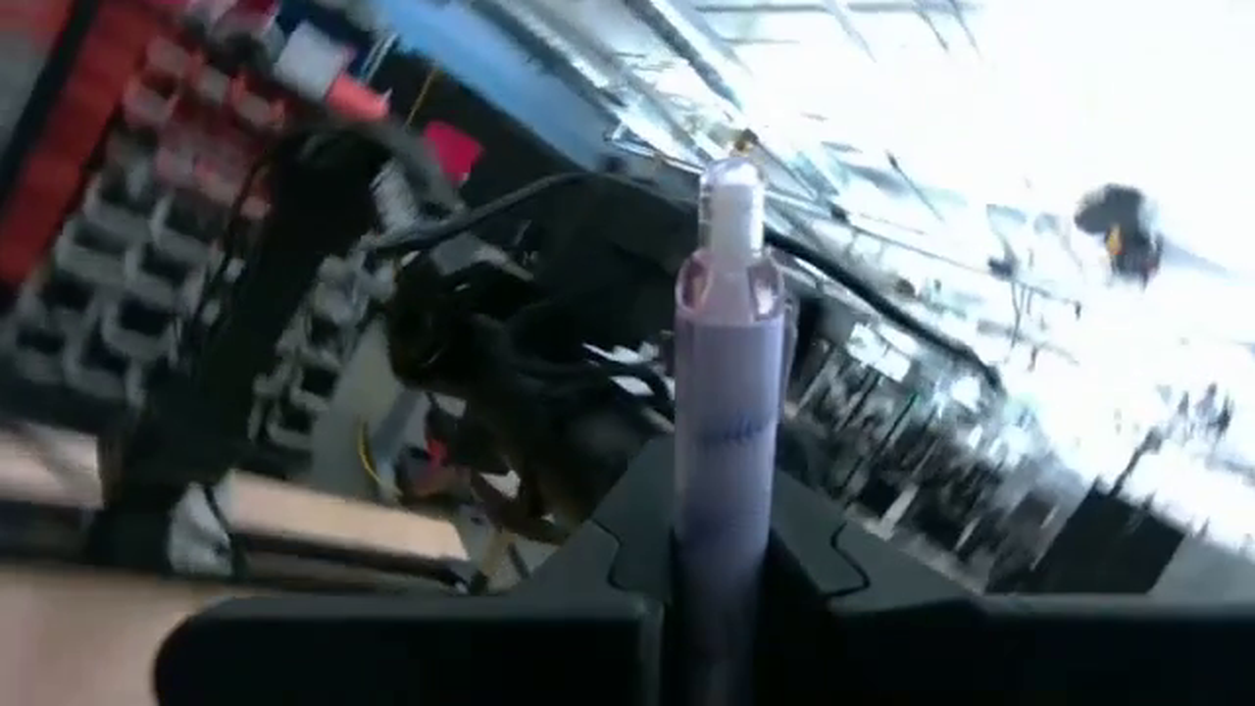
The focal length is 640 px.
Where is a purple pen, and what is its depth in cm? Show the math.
Pixel: (730, 287)
Opposite edges: (675, 431), (773, 431)
Apparent span = 773 - 675 = 98 px
Actual span ~ 1.1 cm
Distance from the camera = focal length * actual span / apparent span = 640 * 1.1 / 98 = 7.2 cm
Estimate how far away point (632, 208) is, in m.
0.265
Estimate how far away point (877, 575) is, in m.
0.061
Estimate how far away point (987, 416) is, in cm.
405.9
